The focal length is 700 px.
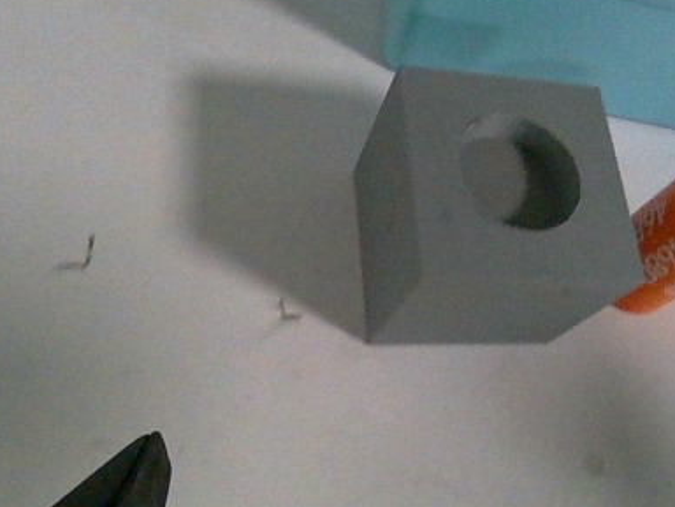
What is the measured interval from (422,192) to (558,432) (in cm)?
13.9

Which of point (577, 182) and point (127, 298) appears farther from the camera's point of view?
point (127, 298)

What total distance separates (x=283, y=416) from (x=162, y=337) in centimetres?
6.1

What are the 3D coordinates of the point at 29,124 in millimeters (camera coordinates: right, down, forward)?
(-138, -57, 324)

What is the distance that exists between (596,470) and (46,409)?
23.7 centimetres

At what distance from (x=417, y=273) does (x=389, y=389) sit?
79 millimetres

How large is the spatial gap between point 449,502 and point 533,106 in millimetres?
168

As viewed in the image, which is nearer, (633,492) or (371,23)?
(633,492)

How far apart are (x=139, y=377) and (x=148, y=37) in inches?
6.75

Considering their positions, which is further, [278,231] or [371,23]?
[371,23]

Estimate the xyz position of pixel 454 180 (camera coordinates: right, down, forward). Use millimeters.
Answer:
(43, -27, 259)

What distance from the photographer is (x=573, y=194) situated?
10.68 inches

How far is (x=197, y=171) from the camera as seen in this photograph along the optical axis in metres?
0.332

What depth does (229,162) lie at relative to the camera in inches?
13.26

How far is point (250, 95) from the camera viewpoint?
355mm

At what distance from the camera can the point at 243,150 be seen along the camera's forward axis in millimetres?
341

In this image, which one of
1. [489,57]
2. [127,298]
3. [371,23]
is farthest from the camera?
[371,23]

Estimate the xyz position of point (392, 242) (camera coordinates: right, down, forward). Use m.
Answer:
(0.022, -0.004, 0.276)

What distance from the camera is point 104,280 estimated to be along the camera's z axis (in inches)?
11.87

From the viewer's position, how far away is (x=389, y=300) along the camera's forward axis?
0.280 metres

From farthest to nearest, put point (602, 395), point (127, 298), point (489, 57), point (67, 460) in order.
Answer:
point (489, 57), point (602, 395), point (127, 298), point (67, 460)

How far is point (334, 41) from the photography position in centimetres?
38.0

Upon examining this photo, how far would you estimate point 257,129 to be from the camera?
0.347 metres
